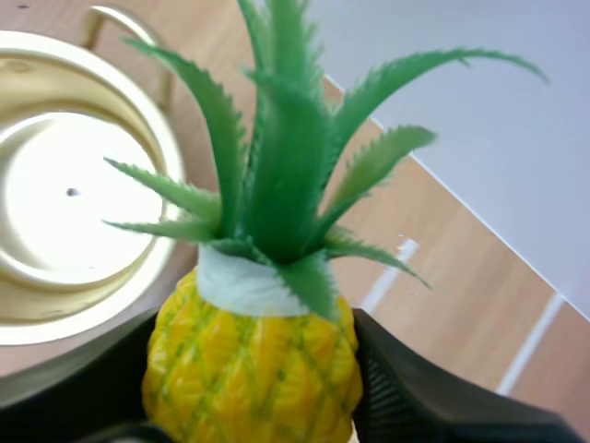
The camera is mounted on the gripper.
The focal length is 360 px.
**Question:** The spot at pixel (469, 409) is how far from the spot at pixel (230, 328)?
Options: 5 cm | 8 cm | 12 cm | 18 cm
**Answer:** 5 cm

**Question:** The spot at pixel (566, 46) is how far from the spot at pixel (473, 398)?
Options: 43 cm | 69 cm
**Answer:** 43 cm

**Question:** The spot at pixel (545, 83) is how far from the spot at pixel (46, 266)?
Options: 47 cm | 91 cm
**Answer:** 47 cm

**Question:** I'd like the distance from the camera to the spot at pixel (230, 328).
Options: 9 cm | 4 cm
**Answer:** 9 cm

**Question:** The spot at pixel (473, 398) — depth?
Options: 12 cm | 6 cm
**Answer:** 6 cm

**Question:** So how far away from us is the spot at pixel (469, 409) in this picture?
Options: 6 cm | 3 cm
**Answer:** 6 cm

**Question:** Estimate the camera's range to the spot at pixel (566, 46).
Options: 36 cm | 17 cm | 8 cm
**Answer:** 36 cm

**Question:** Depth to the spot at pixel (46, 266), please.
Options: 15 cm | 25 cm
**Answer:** 25 cm

